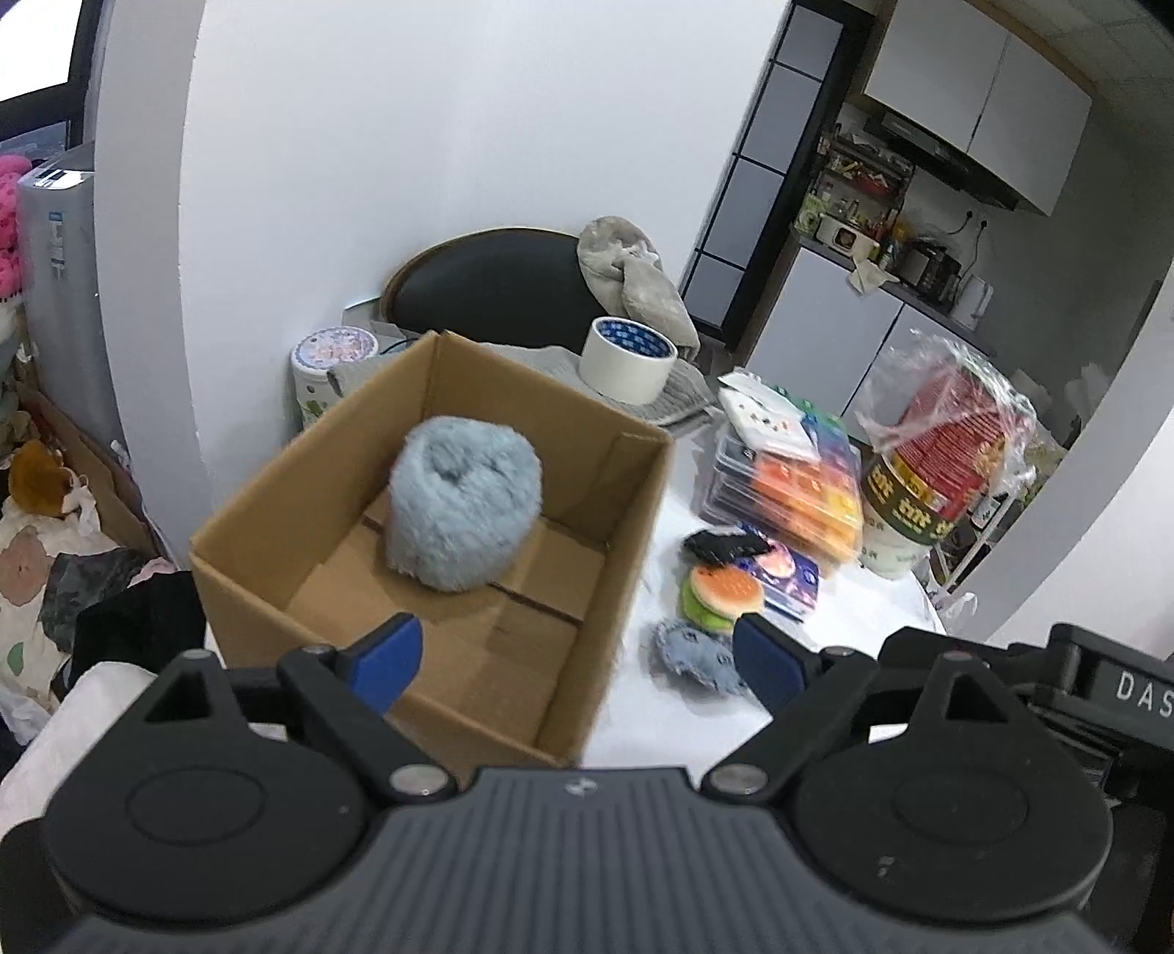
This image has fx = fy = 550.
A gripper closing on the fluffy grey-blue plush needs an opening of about 76 millimetres.
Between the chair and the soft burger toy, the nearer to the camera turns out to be the soft burger toy.
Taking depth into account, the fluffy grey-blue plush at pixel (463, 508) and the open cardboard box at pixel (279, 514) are 87 millimetres apart.
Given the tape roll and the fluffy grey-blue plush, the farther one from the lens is the tape roll.
